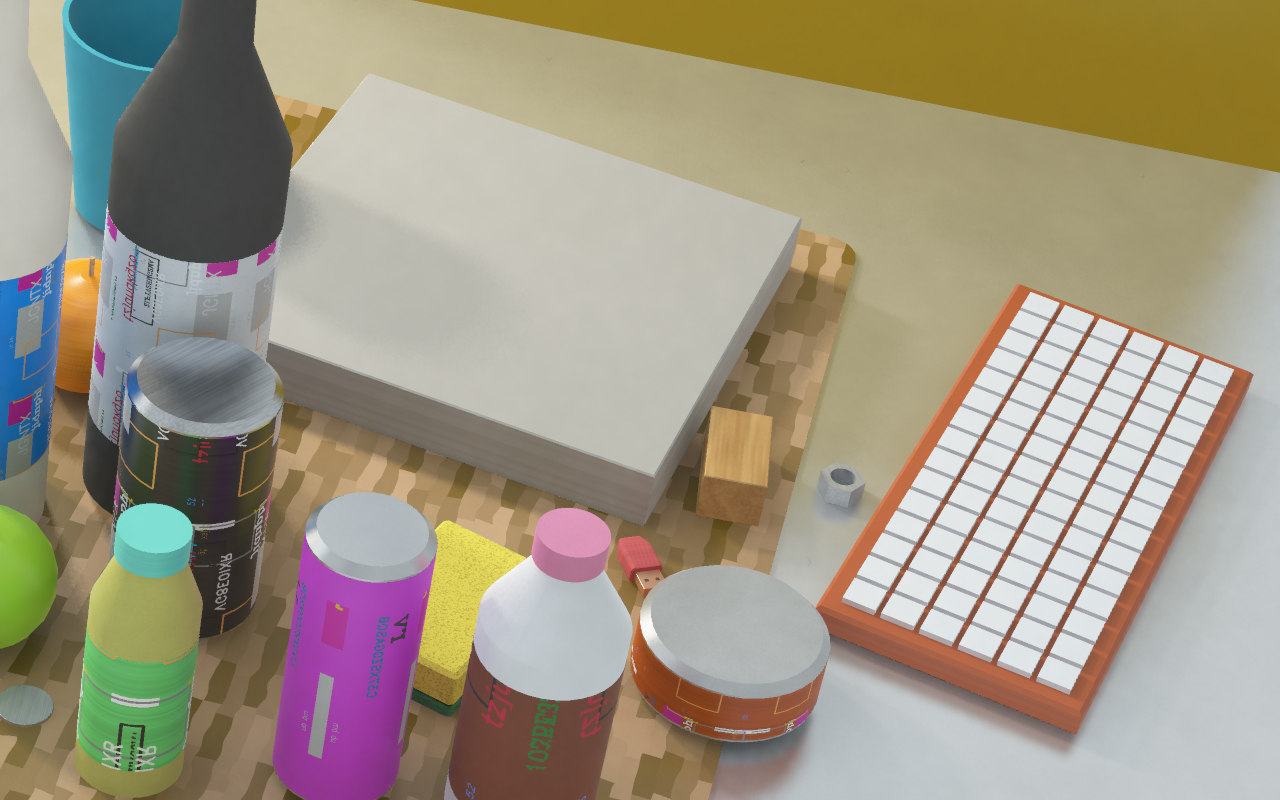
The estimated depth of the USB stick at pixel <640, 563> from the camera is 1.63 m.
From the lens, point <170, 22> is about 1.77 m away.
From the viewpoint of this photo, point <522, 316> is 1.72 m away.
